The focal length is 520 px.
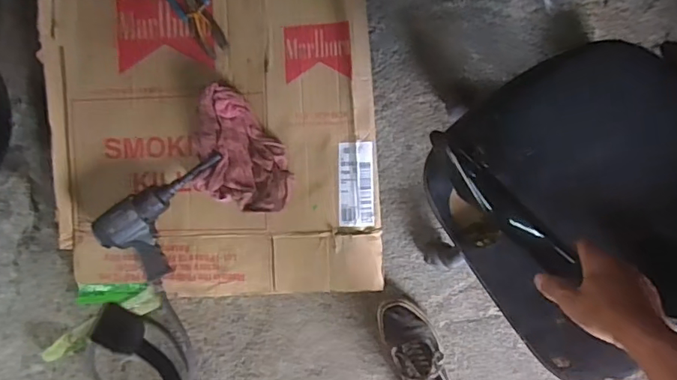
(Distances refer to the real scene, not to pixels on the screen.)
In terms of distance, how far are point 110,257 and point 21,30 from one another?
576 millimetres

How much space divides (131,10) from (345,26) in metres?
0.494

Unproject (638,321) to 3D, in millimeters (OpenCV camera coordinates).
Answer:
(285, 125, 490)

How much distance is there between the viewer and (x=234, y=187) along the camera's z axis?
112.2 centimetres

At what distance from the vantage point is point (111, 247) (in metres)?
1.168

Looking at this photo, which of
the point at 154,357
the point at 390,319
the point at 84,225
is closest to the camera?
the point at 154,357

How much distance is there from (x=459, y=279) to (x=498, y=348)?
169mm

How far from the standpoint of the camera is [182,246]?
3.821 feet

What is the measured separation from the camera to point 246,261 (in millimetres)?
1154

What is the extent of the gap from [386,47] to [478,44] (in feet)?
0.643

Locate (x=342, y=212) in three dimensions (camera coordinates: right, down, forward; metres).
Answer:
(0.008, 0.048, 1.108)

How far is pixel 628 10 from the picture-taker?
108.8cm

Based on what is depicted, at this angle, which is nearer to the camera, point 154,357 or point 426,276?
point 154,357

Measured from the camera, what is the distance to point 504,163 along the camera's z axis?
0.726 meters

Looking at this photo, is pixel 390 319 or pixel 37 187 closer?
pixel 390 319

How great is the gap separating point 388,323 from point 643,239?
1.742 feet

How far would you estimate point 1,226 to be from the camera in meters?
1.237

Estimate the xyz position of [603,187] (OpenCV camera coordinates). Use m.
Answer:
(0.363, -0.003, 0.708)

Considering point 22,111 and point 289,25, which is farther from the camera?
point 22,111

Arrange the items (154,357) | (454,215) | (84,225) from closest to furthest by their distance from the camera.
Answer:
1. (154,357)
2. (454,215)
3. (84,225)

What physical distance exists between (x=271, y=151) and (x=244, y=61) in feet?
0.694

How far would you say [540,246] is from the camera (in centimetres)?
61.4

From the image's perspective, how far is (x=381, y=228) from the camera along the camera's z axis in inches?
43.66
